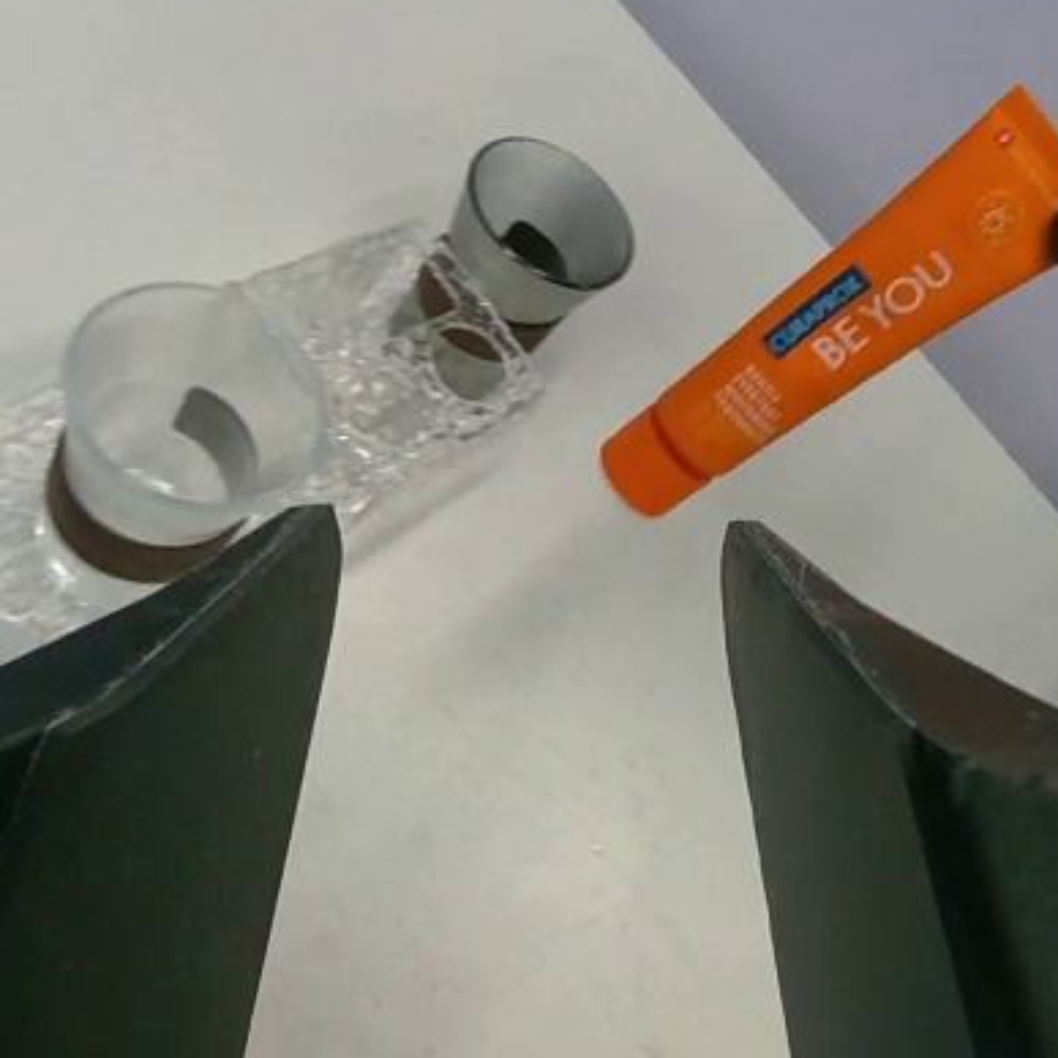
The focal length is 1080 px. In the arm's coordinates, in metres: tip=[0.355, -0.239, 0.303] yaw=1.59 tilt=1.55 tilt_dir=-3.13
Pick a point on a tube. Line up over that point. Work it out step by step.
Tube: pixel (854, 334)
Where the gripper would land: (99, 931)
Error right in the image ≈ 0.115 m
Error up in the image ≈ 0.121 m
Image right, in the arm's axes = (cos(yaw), sin(yaw)) = (cos(1.59), sin(1.59)) = (-0.019, 1.000)
Image up, in the arm's axes = (-sin(yaw), cos(yaw)) = (-1.000, -0.019)
Move = error right × image right + error up × image up = 0.115 × (-0.019, 1.000) + 0.121 × (-1.000, -0.019) = (-0.123, 0.113) m
Target = tip + move = (0.355, -0.239) + (-0.123, 0.113) = (0.232, -0.126) m
Distance to move = √((-0.123)² + 0.113²) = 0.167 m
Lined up to begin with (within 0.02 m)? 0.167 ≥ 0.02, so no
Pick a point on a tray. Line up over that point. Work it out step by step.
Tray: pixel (353, 385)
Where the gripper would land: (99, 931)
Error right in the image ≈ 0.048 m
Error up in the image ≈ 0.242 m
Image right, in the arm's axes = (cos(yaw), sin(yaw)) = (cos(1.59), sin(1.59)) = (-0.019, 1.000)
Image up, in the arm's axes = (-sin(yaw), cos(yaw)) = (-1.000, -0.019)
Move = error right × image right + error up × image up = 0.048 × (-0.019, 1.000) + 0.242 × (-1.000, -0.019) = (-0.243, 0.043) m
Target = tip + move = (0.355, -0.239) + (-0.243, 0.043) = (0.112, -0.196) m
Distance to move = √((-0.243)² + 0.043²) = 0.247 m
Lined up to begin with (within 0.02 m)? 0.247 ≥ 0.02, so no
